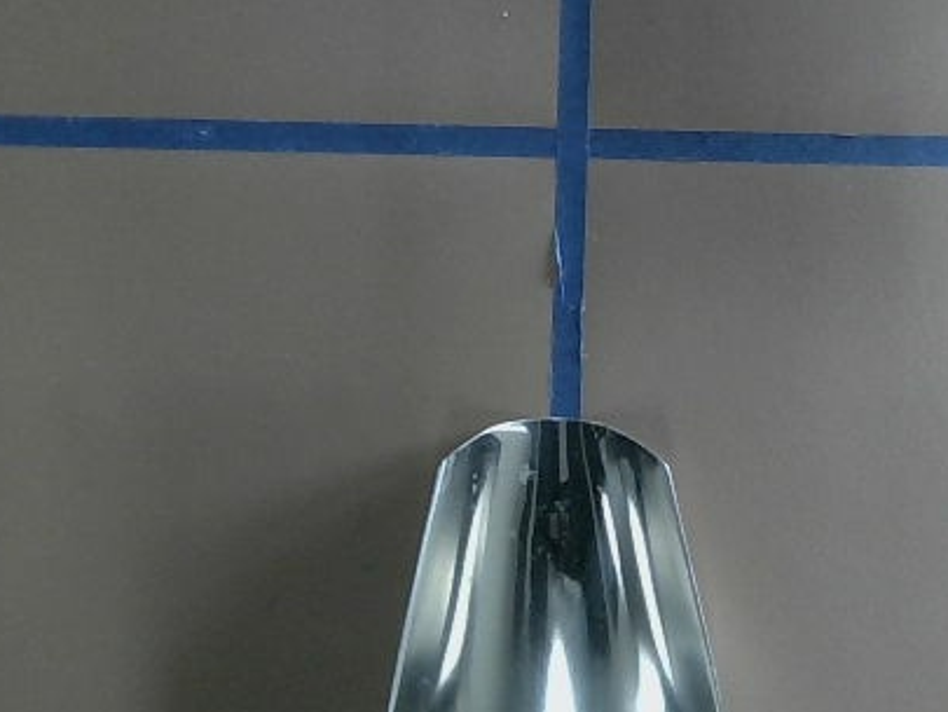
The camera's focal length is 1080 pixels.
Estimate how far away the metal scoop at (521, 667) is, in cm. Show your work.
Real span ~ 9.3 cm
Endpoints: (396, 667), (712, 667)
Span in the image = 712 - 396 = 316 px
Depth = focal length * real span / span in the image = 1080 * 9.3 / 316 = 31.8 cm
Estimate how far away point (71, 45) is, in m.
0.347
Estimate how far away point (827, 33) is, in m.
0.352
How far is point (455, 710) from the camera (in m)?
0.316
